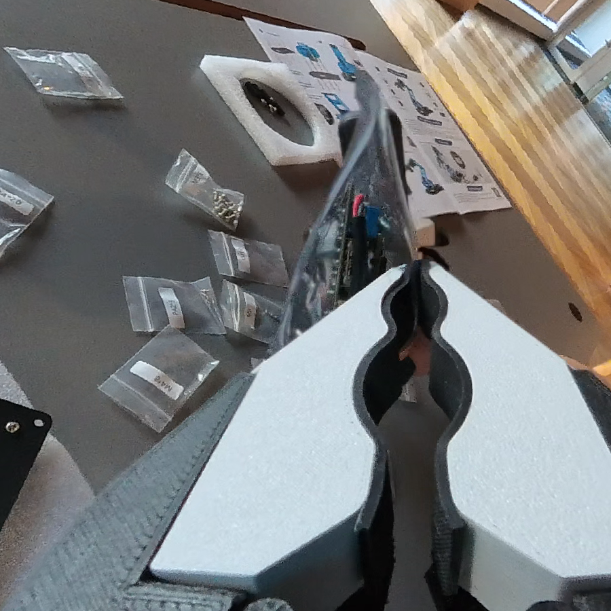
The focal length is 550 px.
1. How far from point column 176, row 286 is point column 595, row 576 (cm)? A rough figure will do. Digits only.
35
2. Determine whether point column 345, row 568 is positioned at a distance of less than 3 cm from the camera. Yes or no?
no
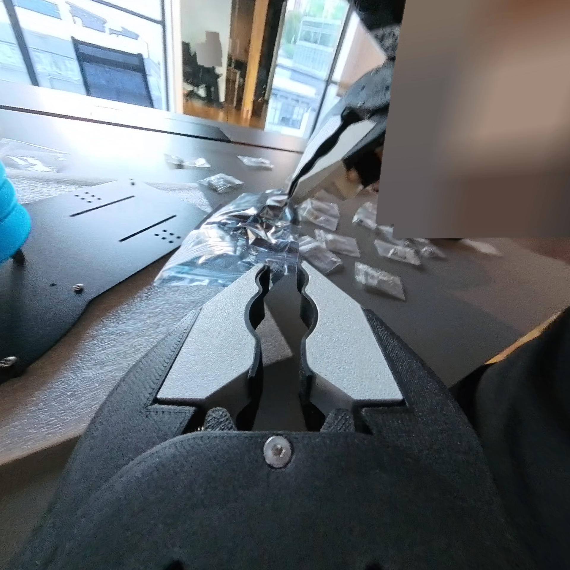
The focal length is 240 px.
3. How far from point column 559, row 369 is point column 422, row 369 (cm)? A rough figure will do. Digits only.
15
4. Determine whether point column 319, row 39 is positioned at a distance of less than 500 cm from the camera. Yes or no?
yes
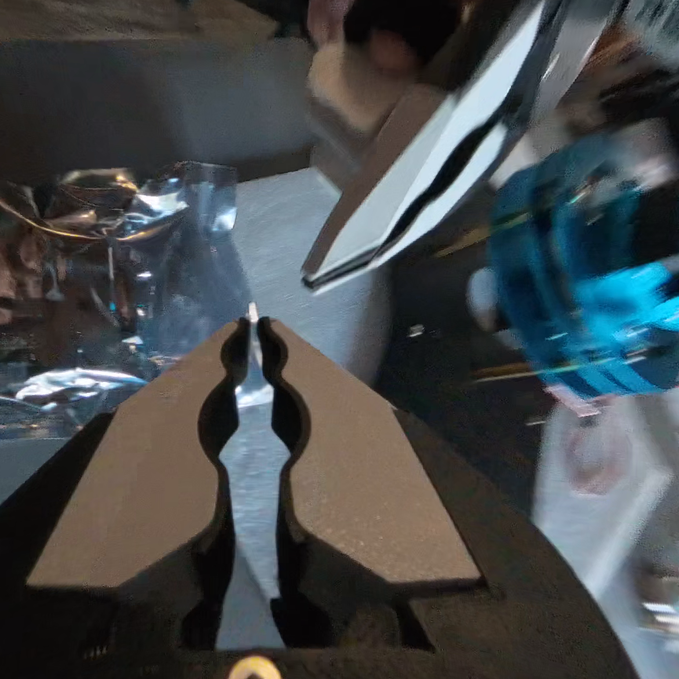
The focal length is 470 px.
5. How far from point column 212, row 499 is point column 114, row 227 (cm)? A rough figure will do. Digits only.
10
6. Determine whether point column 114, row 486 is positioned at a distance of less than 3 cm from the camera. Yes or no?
no
